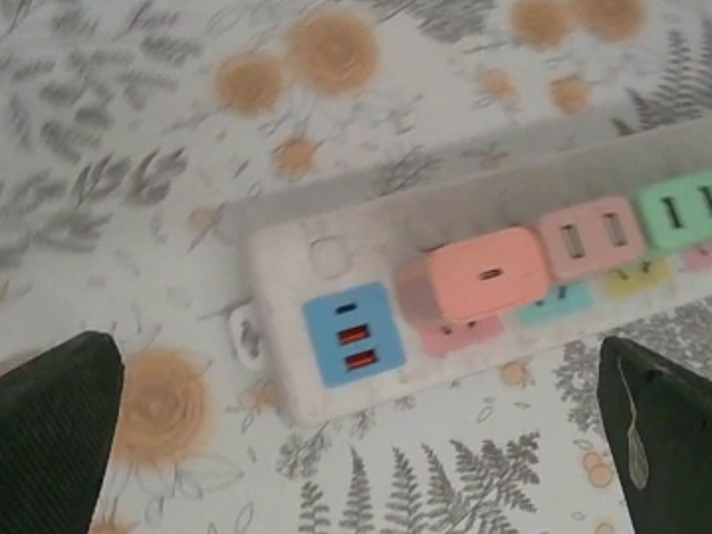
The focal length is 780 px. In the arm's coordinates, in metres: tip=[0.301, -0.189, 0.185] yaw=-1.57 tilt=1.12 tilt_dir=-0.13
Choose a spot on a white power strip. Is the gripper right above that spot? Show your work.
White power strip: pixel (320, 255)
Where the gripper would land: (253, 395)
Gap right in the picture ≈ 0.020 m
Gap up in the picture ≈ 0.052 m
Picture right, in the arm's axes = (cos(yaw), sin(yaw)) = (cos(-1.57), sin(-1.57)) = (0.001, -1.000)
Picture up, in the arm's axes = (-sin(yaw), cos(yaw)) = (1.000, 0.001)
Move = gap right * picture right + gap up * picture up = 0.020 * (0.001, -1.000) + 0.052 * (1.000, 0.001) = (0.052, -0.020) m
Goal = tip + move = (0.301, -0.189) + (0.052, -0.020) = (0.353, -0.209) m
Distance to move = sqrt(0.052^2 + (-0.020)^2) = 0.056 m
Lined up (within 0.02 m)? 0.056 >= 0.02, so no
